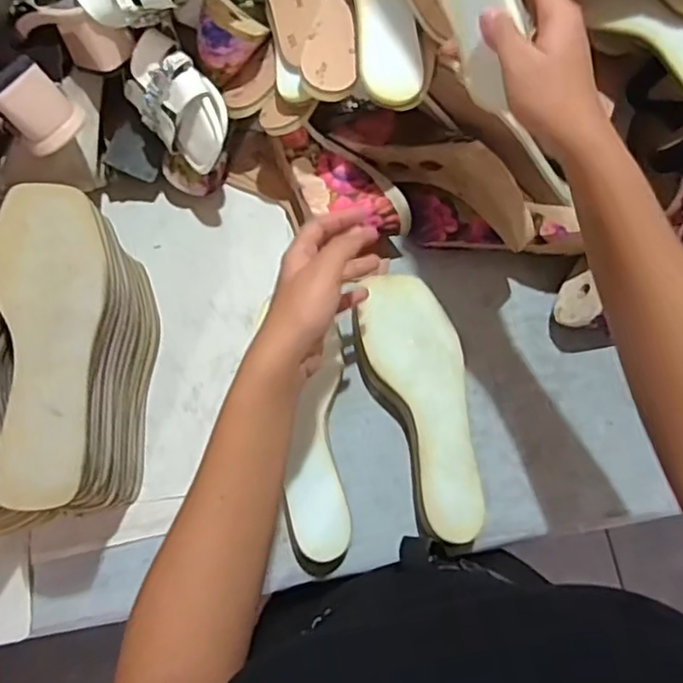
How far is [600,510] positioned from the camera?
1.980ft

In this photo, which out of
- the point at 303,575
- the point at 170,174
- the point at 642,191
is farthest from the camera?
the point at 170,174

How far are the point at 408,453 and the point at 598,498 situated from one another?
175 millimetres

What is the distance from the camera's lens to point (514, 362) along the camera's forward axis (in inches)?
25.41

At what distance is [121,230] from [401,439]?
1.175ft

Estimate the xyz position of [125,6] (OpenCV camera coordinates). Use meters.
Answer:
(-0.175, -0.273, 0.502)

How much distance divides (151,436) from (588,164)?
1.477ft

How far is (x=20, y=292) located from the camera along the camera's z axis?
0.48 m

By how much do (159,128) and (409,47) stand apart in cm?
24.8

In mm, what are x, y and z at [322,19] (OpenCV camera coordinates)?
(-17, -281, 540)

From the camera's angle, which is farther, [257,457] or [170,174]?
[170,174]

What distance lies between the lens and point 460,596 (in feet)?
1.56

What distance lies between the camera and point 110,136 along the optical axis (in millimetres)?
635

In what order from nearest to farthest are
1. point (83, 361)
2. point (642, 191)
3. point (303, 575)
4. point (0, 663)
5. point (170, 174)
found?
1. point (642, 191)
2. point (83, 361)
3. point (303, 575)
4. point (170, 174)
5. point (0, 663)

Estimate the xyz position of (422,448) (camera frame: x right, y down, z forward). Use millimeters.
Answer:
(70, 91, 579)

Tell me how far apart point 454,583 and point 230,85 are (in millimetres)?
473

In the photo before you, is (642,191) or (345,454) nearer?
(642,191)

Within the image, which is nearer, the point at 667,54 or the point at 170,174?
the point at 667,54

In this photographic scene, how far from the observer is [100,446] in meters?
0.50

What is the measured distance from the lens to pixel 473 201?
62.1 cm

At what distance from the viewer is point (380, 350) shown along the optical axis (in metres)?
0.60

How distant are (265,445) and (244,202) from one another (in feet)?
1.14

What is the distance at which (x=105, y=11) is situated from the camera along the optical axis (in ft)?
1.69
